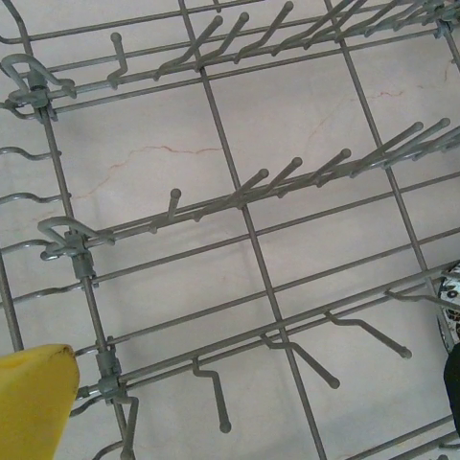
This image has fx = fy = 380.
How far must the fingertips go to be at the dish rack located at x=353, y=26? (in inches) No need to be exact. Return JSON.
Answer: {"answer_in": 11}
